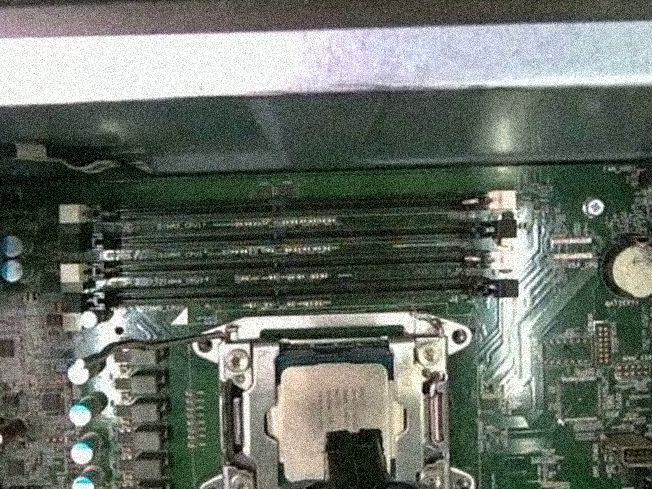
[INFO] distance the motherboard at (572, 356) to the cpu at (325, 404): 9.6 cm
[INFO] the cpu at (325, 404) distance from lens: 20.0 cm
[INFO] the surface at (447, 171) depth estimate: 20.3 cm
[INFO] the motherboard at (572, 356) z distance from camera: 21.0 cm
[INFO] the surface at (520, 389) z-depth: 21.0 cm
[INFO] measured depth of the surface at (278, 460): 20.1 cm
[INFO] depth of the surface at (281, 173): 19.9 cm
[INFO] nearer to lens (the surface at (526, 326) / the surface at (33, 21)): the surface at (33, 21)
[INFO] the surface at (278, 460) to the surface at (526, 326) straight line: 10.5 cm
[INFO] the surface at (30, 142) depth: 15.8 cm
